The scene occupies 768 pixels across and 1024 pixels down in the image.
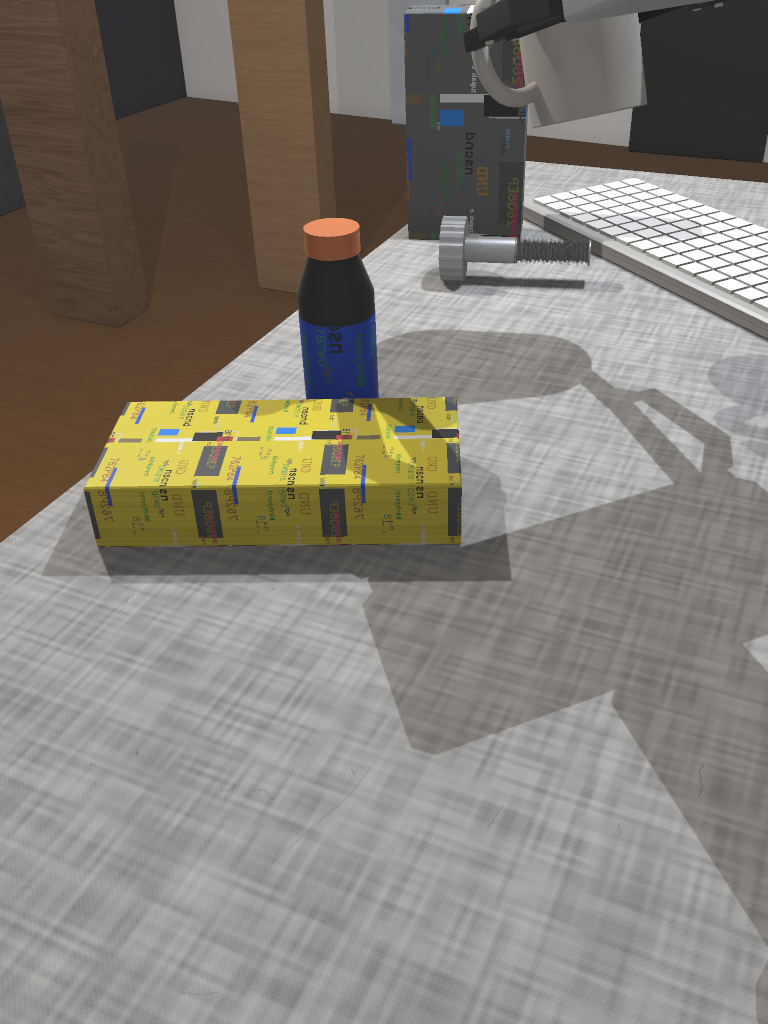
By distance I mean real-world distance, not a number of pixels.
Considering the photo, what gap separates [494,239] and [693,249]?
0.15m

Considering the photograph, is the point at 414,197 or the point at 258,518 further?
the point at 414,197

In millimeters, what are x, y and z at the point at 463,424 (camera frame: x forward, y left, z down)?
(597, -47, -52)

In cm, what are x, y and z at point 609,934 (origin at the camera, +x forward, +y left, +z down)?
(32.4, -7.3, 13.6)

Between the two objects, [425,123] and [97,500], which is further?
[425,123]

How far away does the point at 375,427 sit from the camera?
1.720 feet

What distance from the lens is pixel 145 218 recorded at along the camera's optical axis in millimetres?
3024

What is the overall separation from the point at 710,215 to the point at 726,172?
8.665 ft

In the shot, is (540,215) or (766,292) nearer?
(766,292)

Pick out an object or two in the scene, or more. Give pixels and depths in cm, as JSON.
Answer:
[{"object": "box", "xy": [280, 474], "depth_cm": 49.0}]

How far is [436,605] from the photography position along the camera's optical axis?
0.46 m

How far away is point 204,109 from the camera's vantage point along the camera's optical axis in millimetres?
4145

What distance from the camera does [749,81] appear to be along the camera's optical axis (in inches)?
124.33

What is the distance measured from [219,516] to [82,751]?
139 millimetres

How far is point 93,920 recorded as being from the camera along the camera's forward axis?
33.4cm

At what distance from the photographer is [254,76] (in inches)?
88.03

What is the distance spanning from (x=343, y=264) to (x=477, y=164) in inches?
12.97

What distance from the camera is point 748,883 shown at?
1.107 ft
